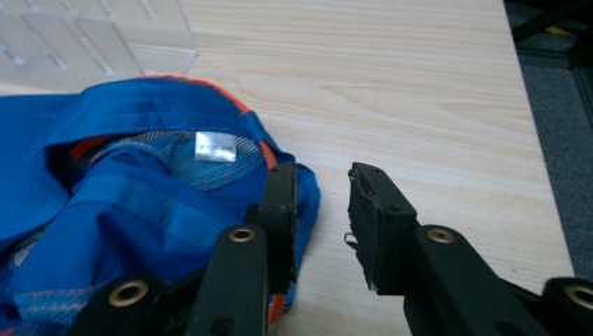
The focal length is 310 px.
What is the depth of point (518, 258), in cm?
15.4
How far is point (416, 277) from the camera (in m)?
0.07
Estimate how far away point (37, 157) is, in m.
0.16
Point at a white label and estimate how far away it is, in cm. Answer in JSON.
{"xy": [216, 147], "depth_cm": 19.2}
